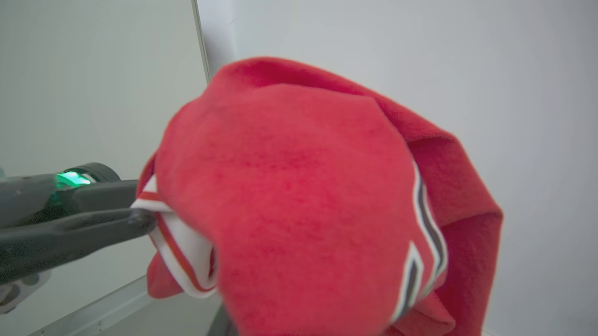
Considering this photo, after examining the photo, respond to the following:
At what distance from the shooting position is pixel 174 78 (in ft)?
1.888

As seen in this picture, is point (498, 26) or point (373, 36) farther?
point (373, 36)

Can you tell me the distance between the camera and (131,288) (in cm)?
72.6

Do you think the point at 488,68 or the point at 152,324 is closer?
the point at 488,68

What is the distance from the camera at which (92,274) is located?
0.601m

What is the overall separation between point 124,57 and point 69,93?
0.144 meters

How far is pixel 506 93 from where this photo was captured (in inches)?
13.53

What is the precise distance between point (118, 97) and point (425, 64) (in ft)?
2.185

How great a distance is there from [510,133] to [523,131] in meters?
0.017

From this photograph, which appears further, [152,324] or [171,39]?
[152,324]

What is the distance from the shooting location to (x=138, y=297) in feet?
2.433

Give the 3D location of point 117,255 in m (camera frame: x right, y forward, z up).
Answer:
(-0.522, 0.649, -0.200)

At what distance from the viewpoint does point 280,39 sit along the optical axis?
66.2 cm

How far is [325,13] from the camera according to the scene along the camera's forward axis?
529 millimetres

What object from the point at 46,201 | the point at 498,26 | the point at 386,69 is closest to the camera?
the point at 46,201

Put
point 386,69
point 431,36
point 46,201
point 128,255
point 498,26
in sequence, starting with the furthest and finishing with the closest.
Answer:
point 128,255
point 386,69
point 431,36
point 498,26
point 46,201

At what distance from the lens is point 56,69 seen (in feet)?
1.353

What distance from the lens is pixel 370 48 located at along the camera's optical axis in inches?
18.88

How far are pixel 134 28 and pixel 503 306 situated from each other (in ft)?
3.335

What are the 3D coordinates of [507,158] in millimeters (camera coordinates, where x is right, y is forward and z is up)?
(358, 372, 47)

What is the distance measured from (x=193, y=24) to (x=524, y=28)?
66.7 centimetres

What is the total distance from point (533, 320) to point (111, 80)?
1.036 m

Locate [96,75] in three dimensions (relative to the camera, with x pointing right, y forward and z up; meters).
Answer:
(-0.440, 0.481, 0.244)
